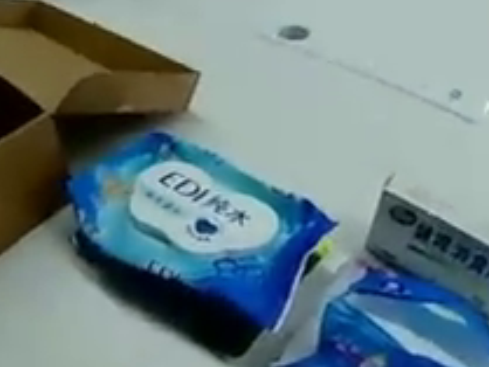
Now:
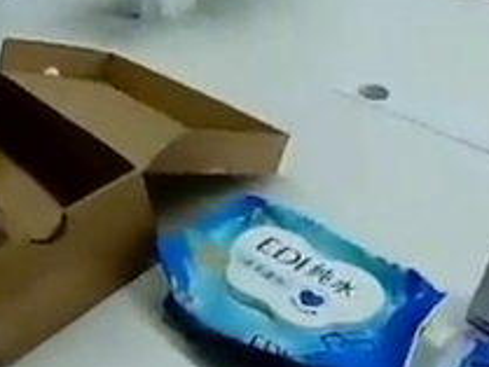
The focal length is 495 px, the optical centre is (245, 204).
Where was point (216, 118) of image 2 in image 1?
[130, 58]
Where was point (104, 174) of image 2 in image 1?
[19, 117]
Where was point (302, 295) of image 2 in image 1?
[198, 224]
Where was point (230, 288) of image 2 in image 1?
[132, 219]
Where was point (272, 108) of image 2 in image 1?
[189, 50]
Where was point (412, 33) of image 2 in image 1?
out of view
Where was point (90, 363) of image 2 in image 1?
[10, 296]
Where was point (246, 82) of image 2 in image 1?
[169, 25]
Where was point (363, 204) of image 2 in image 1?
[272, 140]
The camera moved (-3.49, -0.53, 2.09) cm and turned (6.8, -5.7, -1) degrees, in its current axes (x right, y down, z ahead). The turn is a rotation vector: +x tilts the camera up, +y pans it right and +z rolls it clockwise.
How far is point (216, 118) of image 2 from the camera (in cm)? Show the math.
Match in image 1: (130, 58)
Lens distortion: too large to triangulate
Estimated depth: about 49.5 cm
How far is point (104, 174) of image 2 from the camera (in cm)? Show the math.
Match in image 1: (19, 117)
Lens distortion: too large to triangulate
Estimated depth: about 38.0 cm
